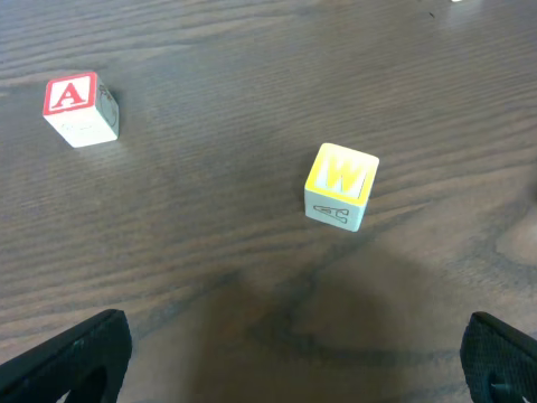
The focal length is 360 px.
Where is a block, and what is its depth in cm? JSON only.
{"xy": [338, 186], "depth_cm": 17.3}
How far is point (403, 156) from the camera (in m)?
0.216
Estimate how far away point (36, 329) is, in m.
0.178
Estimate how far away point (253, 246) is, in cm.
19.3
